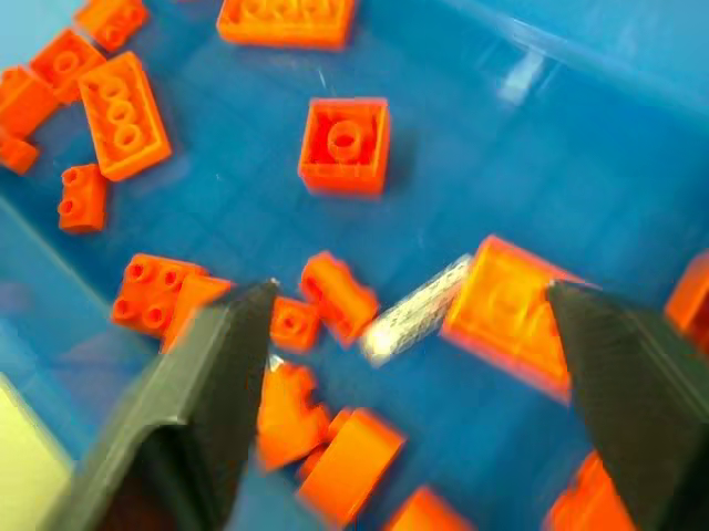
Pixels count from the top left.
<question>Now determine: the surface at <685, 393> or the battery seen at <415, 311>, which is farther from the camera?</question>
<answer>The battery seen at <415, 311> is the more distant one.</answer>
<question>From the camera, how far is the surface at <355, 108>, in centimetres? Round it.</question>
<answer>I'd estimate 17 centimetres.</answer>
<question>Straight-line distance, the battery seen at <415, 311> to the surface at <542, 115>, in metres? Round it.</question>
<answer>About 0.09 metres apart.</answer>
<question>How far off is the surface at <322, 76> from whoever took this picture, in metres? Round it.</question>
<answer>About 0.19 metres from the camera.</answer>
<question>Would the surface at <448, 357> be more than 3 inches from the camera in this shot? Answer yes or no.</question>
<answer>Yes.</answer>
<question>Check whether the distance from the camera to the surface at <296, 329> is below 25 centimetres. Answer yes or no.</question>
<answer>Yes.</answer>
